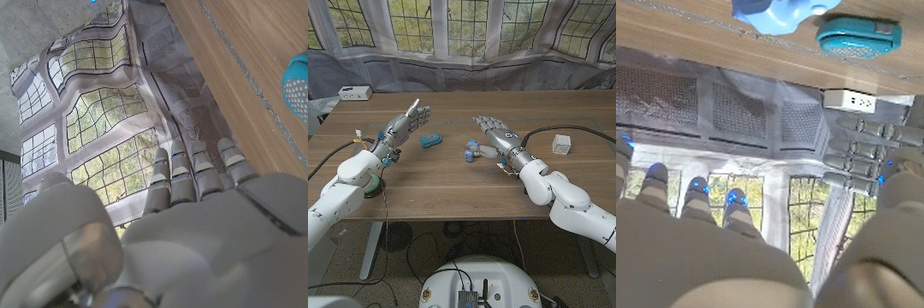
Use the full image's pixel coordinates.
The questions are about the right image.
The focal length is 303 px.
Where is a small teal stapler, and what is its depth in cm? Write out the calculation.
Pixel: (860, 33)
Endpoints: (818, 32), (901, 42)
Span in pixels = √((901 - 818)² + (42 - 32)²) = 84 px
Physical span ≈ 9.0 cm
Depth = focal length × physical span / span in pixels = 303 × 9.0 / 84 = 32.5 cm
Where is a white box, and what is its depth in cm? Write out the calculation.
Pixel: (856, 101)
Endpoints: (824, 98), (875, 104)
Span in pixels = √((875 - 824)² + (104 - 98)²) = 51 px
Physical span ≈ 15.4 cm
Depth = focal length × physical span / span in pixels = 303 × 15.4 / 51 = 91.5 cm
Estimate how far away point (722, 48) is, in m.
0.52
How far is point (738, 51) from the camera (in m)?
0.53
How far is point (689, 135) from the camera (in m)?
0.62
